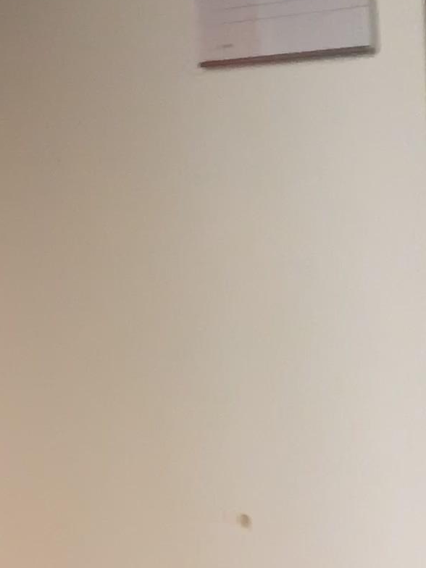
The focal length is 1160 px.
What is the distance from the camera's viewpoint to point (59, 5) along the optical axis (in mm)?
1216

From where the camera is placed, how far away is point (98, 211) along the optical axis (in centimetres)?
122

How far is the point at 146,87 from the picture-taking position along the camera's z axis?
1.13m

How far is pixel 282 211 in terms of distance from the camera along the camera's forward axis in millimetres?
1008

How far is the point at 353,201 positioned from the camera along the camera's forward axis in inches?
37.1

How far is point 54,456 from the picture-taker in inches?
54.2

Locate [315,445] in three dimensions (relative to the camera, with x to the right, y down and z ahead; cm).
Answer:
(9, 14, 103)

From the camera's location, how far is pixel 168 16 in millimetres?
1084

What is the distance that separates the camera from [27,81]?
4.22 ft

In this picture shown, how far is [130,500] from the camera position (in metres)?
1.27
